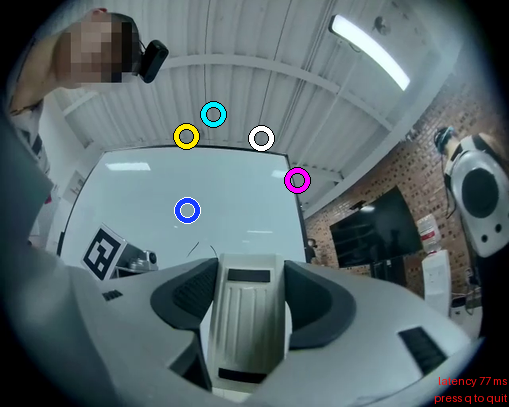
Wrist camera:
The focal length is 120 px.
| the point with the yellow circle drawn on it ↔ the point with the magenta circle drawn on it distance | 2.26 meters |
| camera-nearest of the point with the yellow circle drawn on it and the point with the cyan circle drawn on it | the point with the cyan circle drawn on it |
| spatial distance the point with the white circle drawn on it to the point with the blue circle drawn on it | 1.66 meters |
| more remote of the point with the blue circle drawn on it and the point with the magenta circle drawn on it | the point with the magenta circle drawn on it |
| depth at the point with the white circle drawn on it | 1.67 meters |
